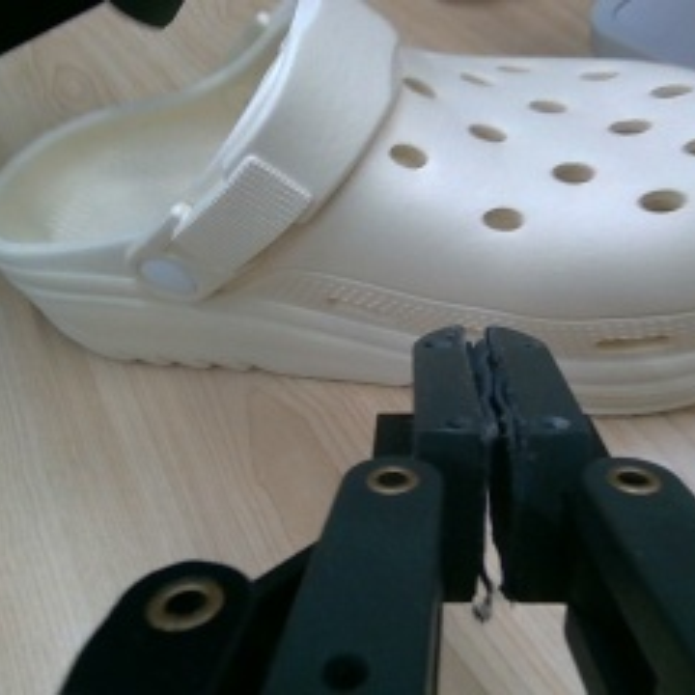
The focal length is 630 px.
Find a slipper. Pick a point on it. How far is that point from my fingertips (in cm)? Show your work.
Where the fingertips would meet: pixel (474, 383), depth: about 11.2 cm
Slipper: pixel (377, 192), depth: about 15.1 cm
Ahead = object depth - fingertip depth = 15.1 - 11.2 = 3.9 cm
Right of the fingertips: about -2.0 cm
Down from the fingertips: about -4.3 cm
Distance = sqrt(ahead^2 + right^2 + down^2) = sqrt(3.9^2 + (-2.0)^2 + (-4.3)^2) = 6.1 cm
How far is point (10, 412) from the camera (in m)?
0.230
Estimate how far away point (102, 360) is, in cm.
23.4
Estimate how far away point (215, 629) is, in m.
0.054
